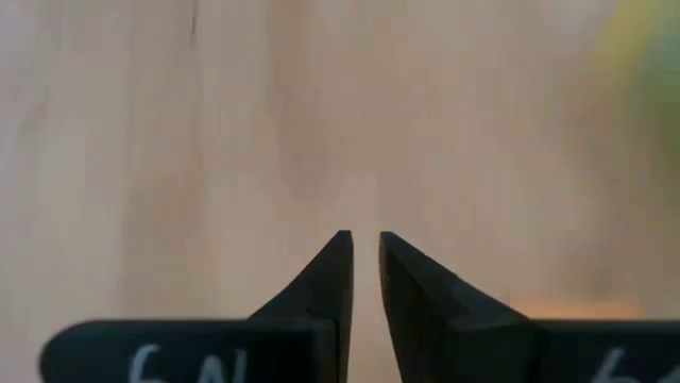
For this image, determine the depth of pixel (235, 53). 24.2 cm
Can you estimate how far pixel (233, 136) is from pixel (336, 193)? 7.4 cm
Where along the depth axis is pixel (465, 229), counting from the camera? 20.5 cm
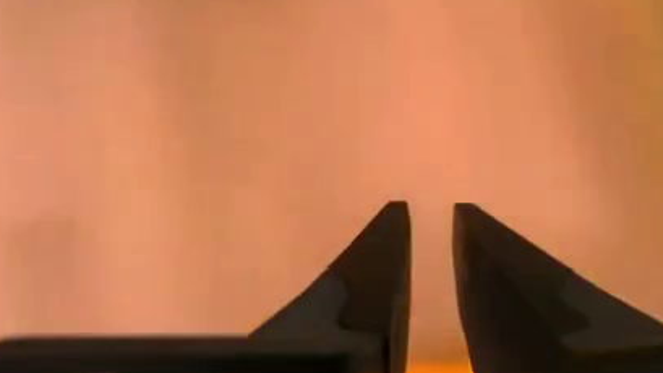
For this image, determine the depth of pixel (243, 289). 25.4 cm
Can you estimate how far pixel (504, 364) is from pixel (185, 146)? 22.2 cm
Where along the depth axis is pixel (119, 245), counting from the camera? 26.9 cm
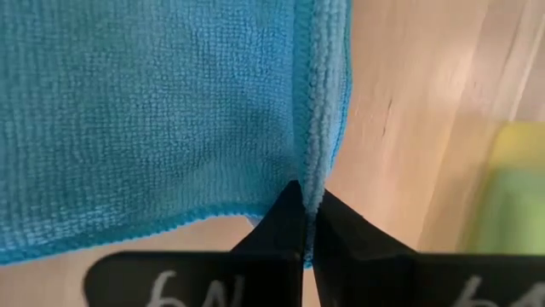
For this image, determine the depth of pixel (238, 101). 11.0 cm
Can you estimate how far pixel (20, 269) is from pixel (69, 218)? 3.1 cm
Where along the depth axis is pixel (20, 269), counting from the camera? 10.1 cm
